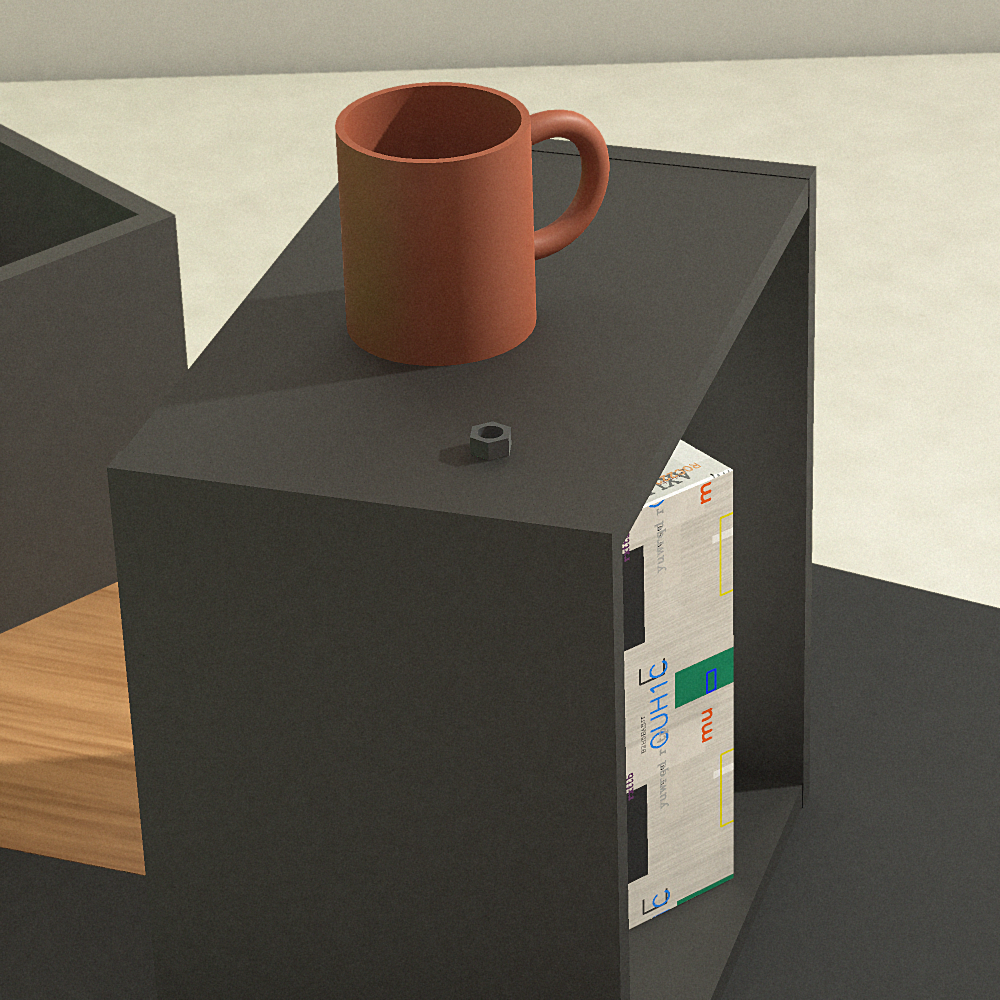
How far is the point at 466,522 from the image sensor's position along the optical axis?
48.10 inches

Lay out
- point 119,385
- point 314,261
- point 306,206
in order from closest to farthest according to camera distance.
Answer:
point 314,261 → point 119,385 → point 306,206

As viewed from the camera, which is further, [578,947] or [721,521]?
[721,521]

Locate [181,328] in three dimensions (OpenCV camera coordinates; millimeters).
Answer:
(-144, -77, 1715)

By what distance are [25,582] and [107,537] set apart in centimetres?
4.6

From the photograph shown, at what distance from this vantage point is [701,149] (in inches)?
170.65

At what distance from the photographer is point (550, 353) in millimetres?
1315

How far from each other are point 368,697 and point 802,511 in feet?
0.957

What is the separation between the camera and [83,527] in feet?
5.643

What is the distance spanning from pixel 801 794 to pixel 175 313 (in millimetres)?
367

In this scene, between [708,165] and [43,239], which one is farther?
[43,239]

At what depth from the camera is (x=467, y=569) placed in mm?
1231

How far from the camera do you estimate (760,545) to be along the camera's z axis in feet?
4.974

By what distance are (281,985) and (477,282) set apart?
25.9 centimetres

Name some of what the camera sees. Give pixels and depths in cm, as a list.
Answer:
- mug (450, 218): 128.2 cm

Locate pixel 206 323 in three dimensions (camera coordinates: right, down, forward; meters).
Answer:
(-0.308, -0.185, 3.998)

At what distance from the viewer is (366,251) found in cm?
129.9

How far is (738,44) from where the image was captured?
453.9 cm
